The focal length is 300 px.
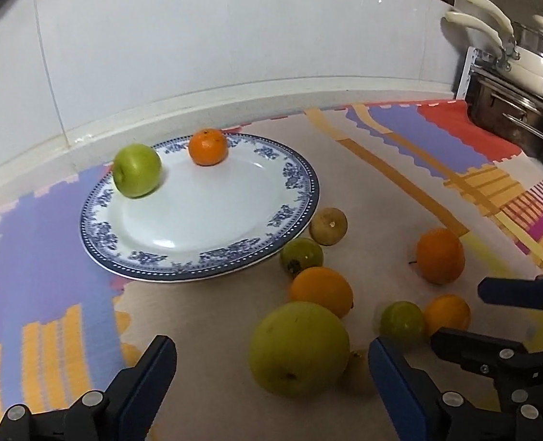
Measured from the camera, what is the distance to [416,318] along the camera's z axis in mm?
149

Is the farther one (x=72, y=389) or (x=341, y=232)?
(x=341, y=232)

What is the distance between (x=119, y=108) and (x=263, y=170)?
7.38 inches

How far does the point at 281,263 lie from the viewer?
191mm

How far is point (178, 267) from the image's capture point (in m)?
0.188

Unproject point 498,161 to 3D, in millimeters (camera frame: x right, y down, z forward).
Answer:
(372, -112, 378)

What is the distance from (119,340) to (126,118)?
26.1cm

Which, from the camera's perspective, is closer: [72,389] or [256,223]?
[72,389]

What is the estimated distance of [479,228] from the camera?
0.804ft

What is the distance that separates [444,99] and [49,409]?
2.474 feet

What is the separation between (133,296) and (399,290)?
18.6 cm

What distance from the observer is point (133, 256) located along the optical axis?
198 millimetres

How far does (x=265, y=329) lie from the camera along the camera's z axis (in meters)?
0.125

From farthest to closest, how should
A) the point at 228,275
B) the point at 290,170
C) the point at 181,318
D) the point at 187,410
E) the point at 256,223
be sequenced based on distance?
the point at 290,170 > the point at 256,223 > the point at 228,275 > the point at 181,318 > the point at 187,410

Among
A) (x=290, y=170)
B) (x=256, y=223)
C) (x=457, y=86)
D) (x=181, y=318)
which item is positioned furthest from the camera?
(x=457, y=86)

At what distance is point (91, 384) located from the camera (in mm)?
133

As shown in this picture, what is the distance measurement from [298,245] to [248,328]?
2.42 inches

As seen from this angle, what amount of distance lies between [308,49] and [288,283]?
0.330m

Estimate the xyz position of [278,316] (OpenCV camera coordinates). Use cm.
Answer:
(0.3, 4.3, 12.9)

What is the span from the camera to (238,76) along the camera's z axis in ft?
1.133

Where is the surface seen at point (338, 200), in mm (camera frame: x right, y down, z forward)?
(60, -19, 264)

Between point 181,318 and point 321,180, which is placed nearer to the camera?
point 181,318

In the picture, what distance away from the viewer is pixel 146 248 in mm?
211
